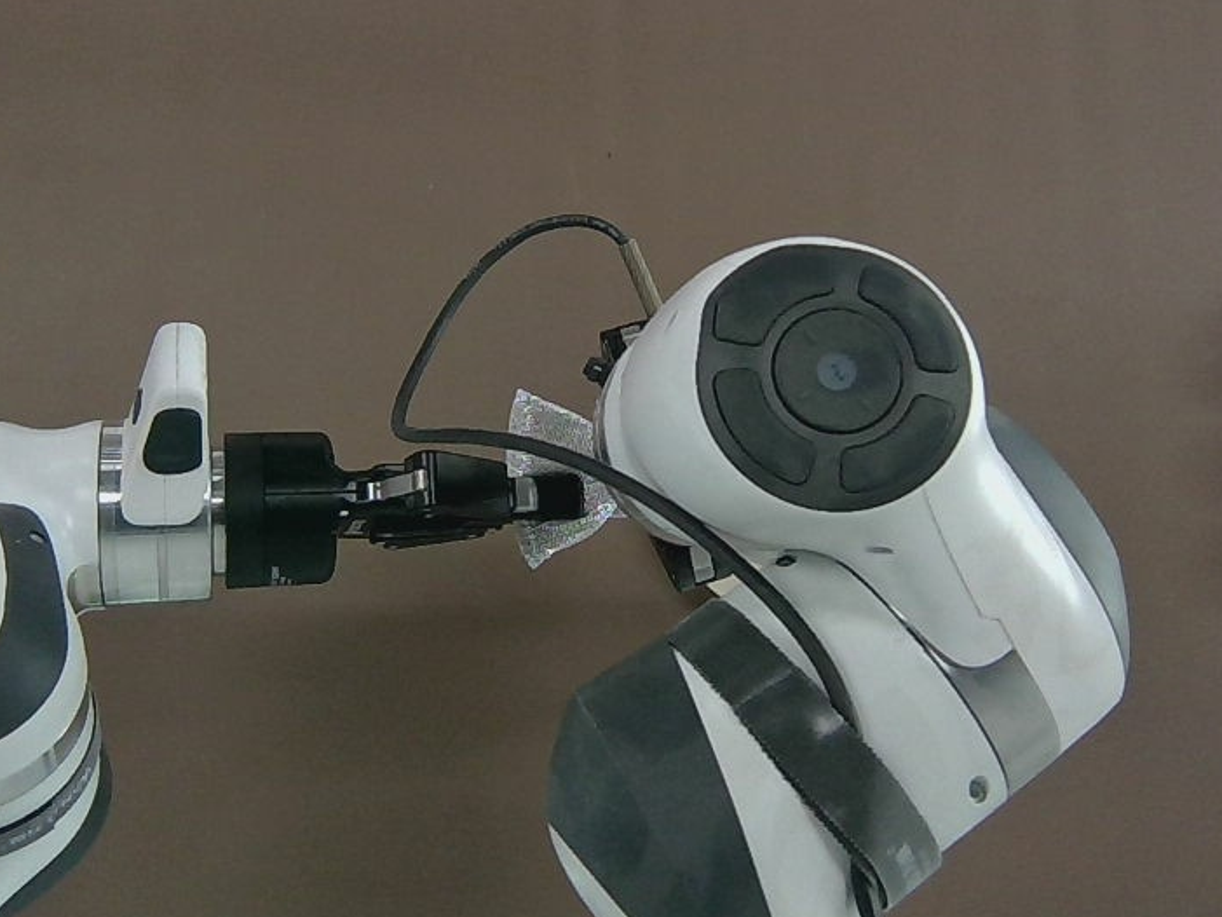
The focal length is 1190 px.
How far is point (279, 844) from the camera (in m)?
0.820
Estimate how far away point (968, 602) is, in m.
0.311
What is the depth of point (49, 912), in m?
0.811
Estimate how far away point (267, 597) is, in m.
0.846
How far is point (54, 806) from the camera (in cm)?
50.4
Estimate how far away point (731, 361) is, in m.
0.294
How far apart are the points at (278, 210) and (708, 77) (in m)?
0.333
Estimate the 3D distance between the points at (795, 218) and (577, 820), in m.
0.627
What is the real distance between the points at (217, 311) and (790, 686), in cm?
66.1
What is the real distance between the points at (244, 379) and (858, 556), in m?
0.637
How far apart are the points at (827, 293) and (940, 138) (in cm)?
64.3
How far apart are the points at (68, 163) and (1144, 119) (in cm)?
79.3
